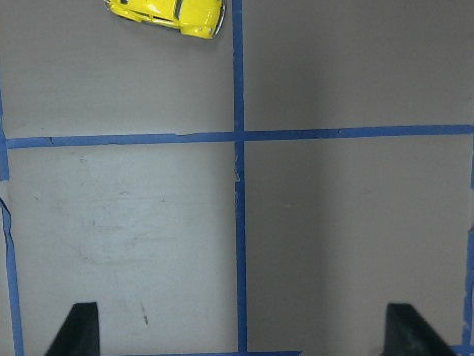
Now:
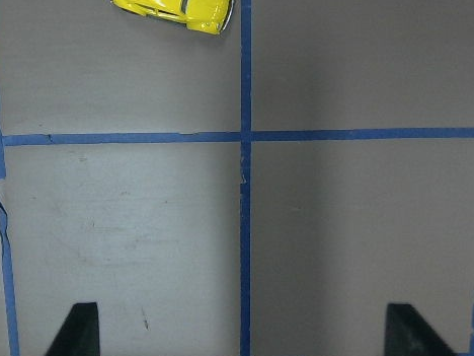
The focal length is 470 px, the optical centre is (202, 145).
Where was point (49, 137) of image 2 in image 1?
[50, 139]
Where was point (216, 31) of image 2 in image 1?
[208, 36]
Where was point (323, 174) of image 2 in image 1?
[315, 172]
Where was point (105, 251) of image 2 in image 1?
[106, 249]
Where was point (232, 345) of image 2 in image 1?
[230, 340]
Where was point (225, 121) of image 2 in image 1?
[219, 121]
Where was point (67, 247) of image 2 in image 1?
[68, 246]
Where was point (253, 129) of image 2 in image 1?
[246, 129]
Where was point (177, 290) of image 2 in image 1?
[176, 286]
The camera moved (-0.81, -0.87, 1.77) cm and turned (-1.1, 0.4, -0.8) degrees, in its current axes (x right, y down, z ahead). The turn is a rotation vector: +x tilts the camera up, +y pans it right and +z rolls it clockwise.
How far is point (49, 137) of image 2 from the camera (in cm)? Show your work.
In image 1: (50, 139)
Lens distortion: small
Without the rotation = (50, 139) rotated by (1.1, -0.4, 0.8) degrees = (46, 128)
Parallax in y = 128 - 137 = -9 px, too small to triangulate
Depth ~ 45.5 cm
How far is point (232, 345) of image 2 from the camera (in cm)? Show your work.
In image 1: (230, 340)
Lens distortion: small
Without the rotation = (230, 340) rotated by (1.1, -0.4, 0.8) degrees = (224, 330)
Parallax in y = 330 - 345 = -15 px
Pixels from centre = 330 - 145 = 185 px
Depth = (focal length * move down - pixels from centre * move ahead) / parallax = (470 * (-0.87) - 185 * 1.77) / (-15) = (-408.9 - 327.45) / (-15) = -736.35 / (-15) = 49.1 cm
